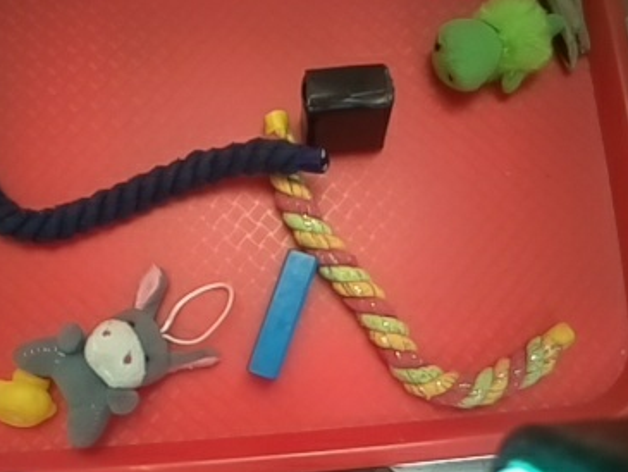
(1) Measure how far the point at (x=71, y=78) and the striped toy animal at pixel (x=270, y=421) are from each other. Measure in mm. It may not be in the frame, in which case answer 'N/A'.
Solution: N/A
(2) Give the depth of the green fuzzy toy at pixel (x=498, y=42) relative to the camera. Measure in mm. It may not be in the frame, in which case answer 'N/A'.
Solution: 308 mm
(3) From where this photo was taken, how far away is the red tray at pixel (x=625, y=235) (mm)? It may not be in the frame, in which case answer 'N/A'.
Solution: 311 mm
(4) Give the depth of the gray animal at pixel (x=110, y=357) relative to the camera. Measure in mm. It may not be in the frame, in which case answer 'N/A'.
Solution: 257 mm
